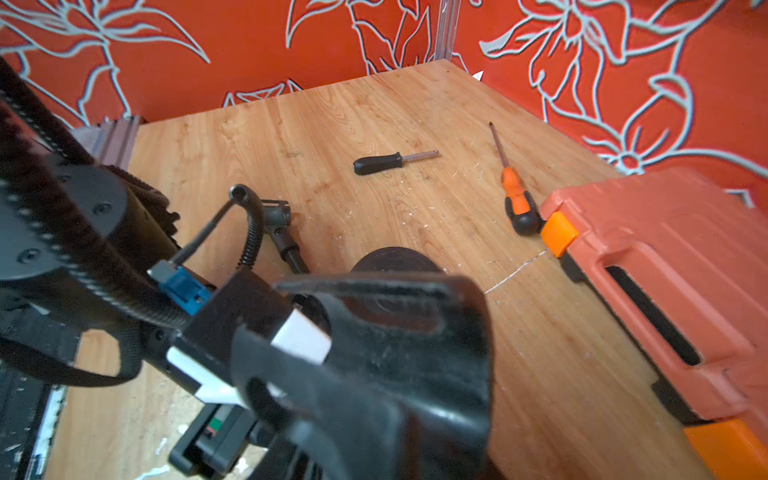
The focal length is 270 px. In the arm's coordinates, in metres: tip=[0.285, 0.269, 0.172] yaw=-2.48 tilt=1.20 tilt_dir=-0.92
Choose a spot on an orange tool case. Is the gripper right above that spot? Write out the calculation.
Orange tool case: at (662, 241)
Spot straight below the gripper: (374, 446)
Gap right in the picture ≈ 0.276 m
Gap up in the picture ≈ 0.143 m
Picture right, in the arm's axes = (cos(yaw), sin(yaw)) = (cos(-2.48), sin(-2.48)) = (-0.789, -0.614)
Picture up, in the arm's axes = (-sin(yaw), cos(yaw)) = (0.614, -0.789)
Move = gap right · picture right + gap up · picture up = 0.276 · (-0.789, -0.614) + 0.143 · (0.614, -0.789) = (-0.130, -0.282) m
Goal = tip + move = (0.285, 0.269) + (-0.130, -0.282) = (0.155, -0.013) m
Length of the move = √((-0.130)² + (-0.282)²) = 0.311 m
Lined up (within 0.02 m)? 0.311 ≥ 0.02, so no
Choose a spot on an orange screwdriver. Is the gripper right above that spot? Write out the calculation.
Orange screwdriver: at (521, 207)
Spot straight below the gripper: (374, 446)
Gap right in the picture ≈ 0.176 m
Gap up in the picture ≈ 0.216 m
Picture right, in the arm's axes = (cos(yaw), sin(yaw)) = (cos(-2.48), sin(-2.48)) = (-0.789, -0.614)
Picture up, in the arm's axes = (-sin(yaw), cos(yaw)) = (0.614, -0.789)
Move = gap right · picture right + gap up · picture up = 0.176 · (-0.789, -0.614) + 0.216 · (0.614, -0.789) = (-0.006, -0.278) m
Goal = tip + move = (0.285, 0.269) + (-0.006, -0.278) = (0.279, -0.009) m
Length of the move = √((-0.006)² + (-0.278)²) = 0.278 m
Lined up (within 0.02 m)? 0.278 ≥ 0.02, so no
